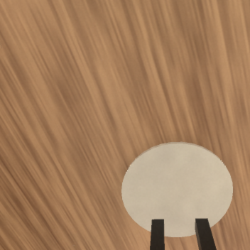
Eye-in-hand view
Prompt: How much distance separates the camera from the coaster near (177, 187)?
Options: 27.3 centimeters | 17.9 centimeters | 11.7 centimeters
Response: 17.9 centimeters

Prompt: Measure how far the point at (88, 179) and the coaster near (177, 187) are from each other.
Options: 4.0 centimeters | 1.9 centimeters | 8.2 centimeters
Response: 8.2 centimeters

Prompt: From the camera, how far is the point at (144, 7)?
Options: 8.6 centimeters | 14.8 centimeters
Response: 14.8 centimeters

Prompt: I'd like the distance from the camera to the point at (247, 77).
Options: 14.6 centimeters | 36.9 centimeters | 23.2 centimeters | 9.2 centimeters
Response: 14.6 centimeters

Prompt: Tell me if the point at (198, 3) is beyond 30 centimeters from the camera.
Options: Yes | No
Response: No

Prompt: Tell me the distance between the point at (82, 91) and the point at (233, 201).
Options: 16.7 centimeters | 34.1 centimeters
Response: 16.7 centimeters

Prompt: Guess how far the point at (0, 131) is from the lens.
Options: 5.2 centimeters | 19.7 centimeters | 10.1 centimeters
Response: 19.7 centimeters

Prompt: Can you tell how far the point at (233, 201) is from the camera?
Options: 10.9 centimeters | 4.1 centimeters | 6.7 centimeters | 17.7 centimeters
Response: 17.7 centimeters

